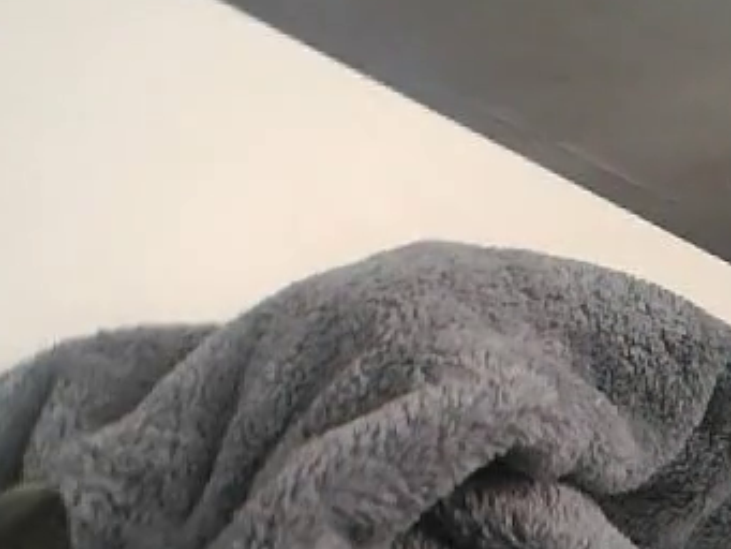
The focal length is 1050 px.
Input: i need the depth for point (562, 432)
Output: It's 20.6 cm away.
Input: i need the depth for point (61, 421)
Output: It's 26.9 cm away.
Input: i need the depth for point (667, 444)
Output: It's 25.5 cm away.
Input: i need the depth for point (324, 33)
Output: It's 98.7 cm away.
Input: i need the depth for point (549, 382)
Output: It's 20.7 cm away.
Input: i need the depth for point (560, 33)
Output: It's 89.0 cm away.
